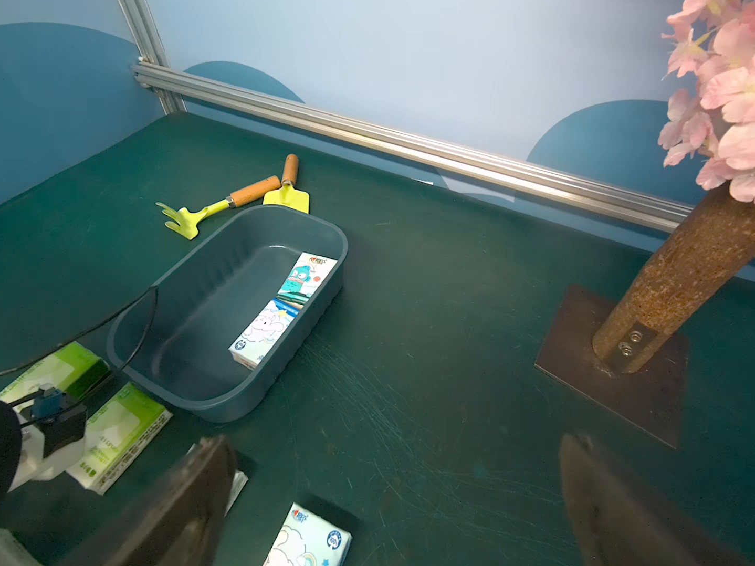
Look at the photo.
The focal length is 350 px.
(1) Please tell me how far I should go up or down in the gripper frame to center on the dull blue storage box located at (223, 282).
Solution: Down: 0.136 m
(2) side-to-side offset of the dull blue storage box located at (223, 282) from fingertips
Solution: Left: 0.216 m
